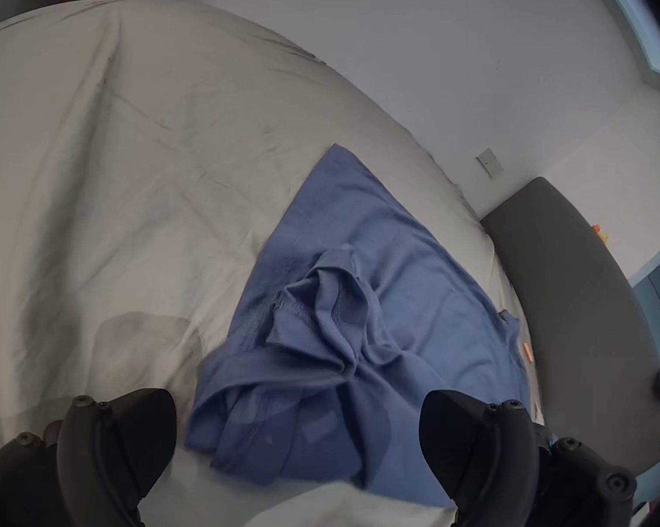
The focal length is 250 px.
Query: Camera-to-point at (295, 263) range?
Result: 163 millimetres.
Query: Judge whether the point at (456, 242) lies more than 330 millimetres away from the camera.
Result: Yes.
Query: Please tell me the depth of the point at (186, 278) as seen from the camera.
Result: 110 millimetres.
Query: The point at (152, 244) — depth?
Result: 104 millimetres.
